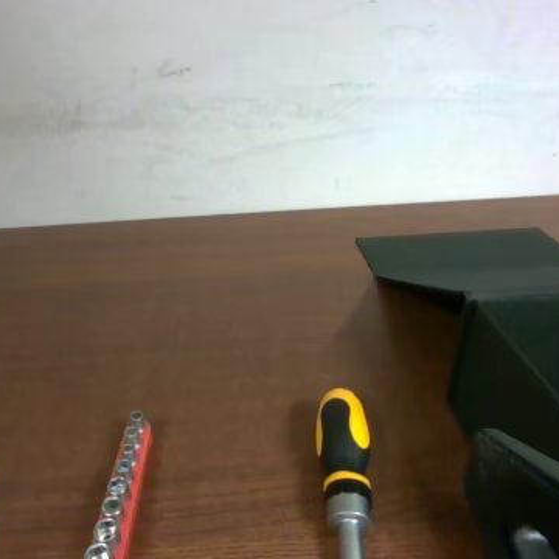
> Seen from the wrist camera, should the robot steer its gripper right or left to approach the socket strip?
left
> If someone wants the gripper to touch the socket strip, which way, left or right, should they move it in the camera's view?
left
